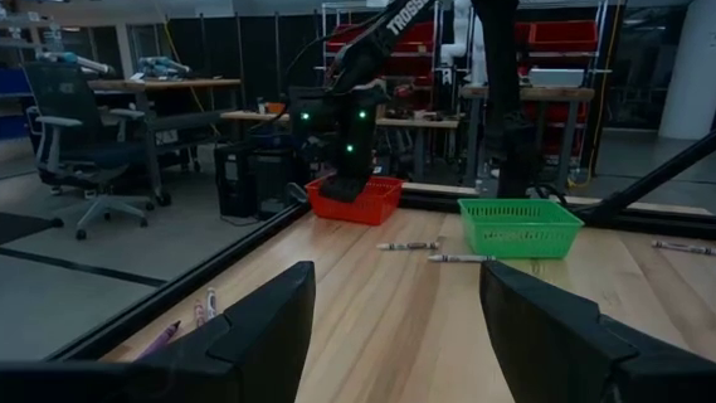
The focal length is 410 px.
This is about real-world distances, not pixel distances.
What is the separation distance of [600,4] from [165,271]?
370.3 cm

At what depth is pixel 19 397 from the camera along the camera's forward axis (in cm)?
3.4

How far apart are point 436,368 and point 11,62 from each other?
482.5 cm

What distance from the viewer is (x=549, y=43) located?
129.81 inches

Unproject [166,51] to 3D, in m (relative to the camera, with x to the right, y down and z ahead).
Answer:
(-2.108, -1.658, 4.568)

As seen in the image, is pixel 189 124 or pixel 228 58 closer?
pixel 189 124

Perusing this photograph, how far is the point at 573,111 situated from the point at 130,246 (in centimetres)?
272.6

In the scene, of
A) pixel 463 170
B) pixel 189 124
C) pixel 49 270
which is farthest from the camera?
pixel 189 124

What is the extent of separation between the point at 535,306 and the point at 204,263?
1.718 feet

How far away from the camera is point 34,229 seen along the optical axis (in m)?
2.763

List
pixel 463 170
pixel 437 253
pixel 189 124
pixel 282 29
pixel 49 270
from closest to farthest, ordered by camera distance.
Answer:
pixel 437 253
pixel 49 270
pixel 463 170
pixel 189 124
pixel 282 29

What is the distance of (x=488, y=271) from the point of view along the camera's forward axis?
10.0 centimetres

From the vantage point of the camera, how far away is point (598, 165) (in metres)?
3.423

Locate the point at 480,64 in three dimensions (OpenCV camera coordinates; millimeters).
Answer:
(719, -801, 2387)

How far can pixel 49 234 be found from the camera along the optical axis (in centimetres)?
269.7

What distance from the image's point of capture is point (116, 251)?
245.4 centimetres

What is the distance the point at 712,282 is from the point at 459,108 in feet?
7.449

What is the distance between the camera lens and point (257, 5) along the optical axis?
13.412 feet

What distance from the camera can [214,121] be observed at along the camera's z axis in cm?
335.7

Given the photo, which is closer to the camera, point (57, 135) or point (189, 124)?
point (57, 135)

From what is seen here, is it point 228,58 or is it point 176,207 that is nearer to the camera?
point 176,207

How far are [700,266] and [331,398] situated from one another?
1.768 ft

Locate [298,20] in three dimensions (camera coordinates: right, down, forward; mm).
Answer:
(-526, -1614, 3687)
